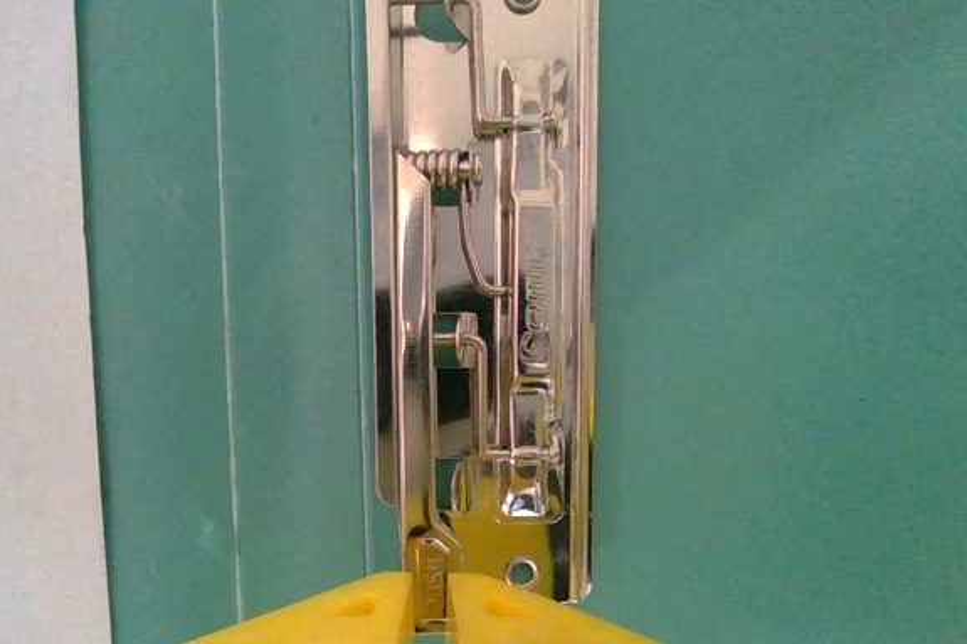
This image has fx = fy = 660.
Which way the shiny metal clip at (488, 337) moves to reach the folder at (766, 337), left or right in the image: right.
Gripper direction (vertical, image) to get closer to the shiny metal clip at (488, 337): up.
